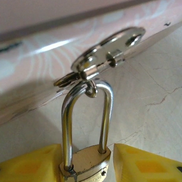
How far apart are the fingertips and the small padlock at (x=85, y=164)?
~10 mm
